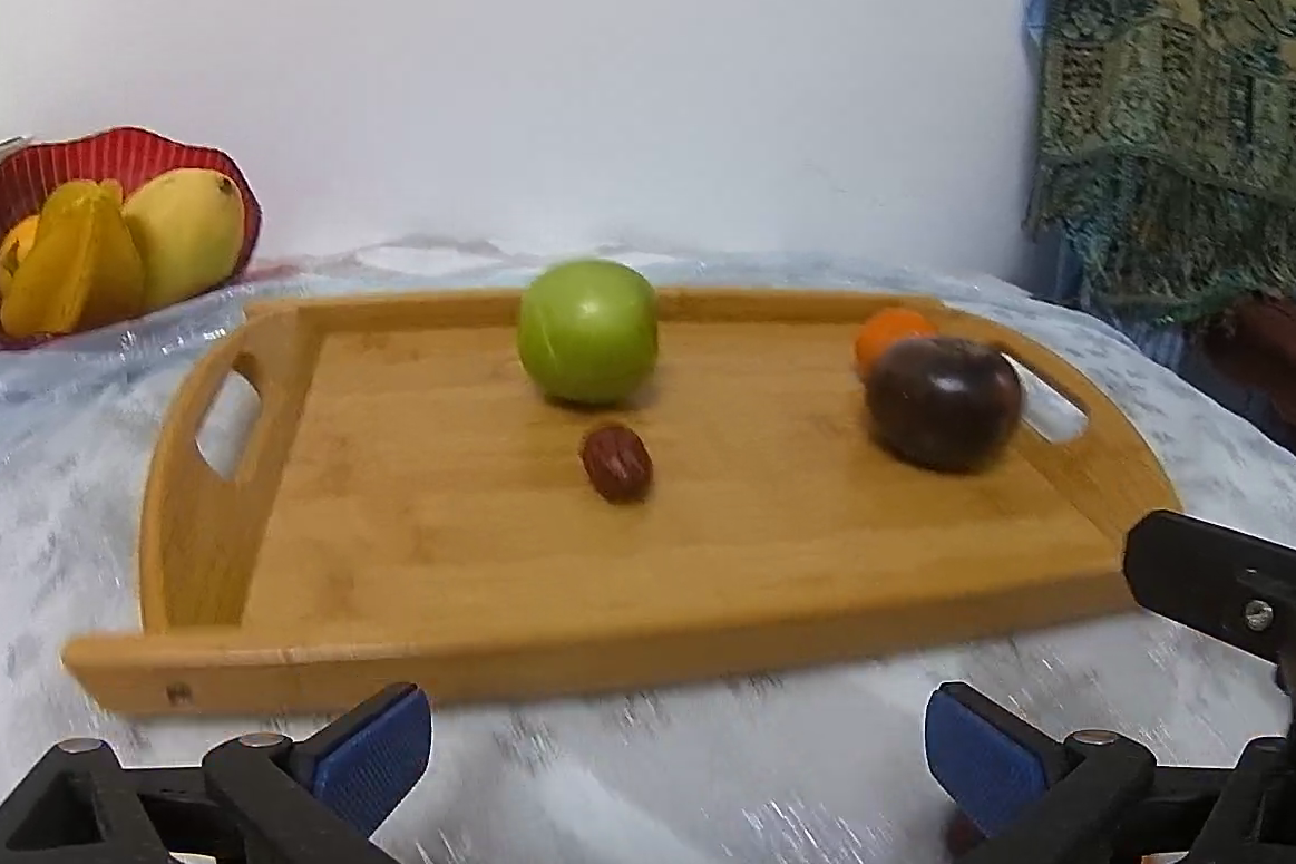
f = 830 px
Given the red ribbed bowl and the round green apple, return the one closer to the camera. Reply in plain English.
The round green apple is the nearer one.

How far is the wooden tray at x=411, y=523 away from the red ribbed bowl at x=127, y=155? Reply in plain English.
Just about 44.0 centimeters.

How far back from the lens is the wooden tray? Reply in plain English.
26.3 centimeters from the camera.

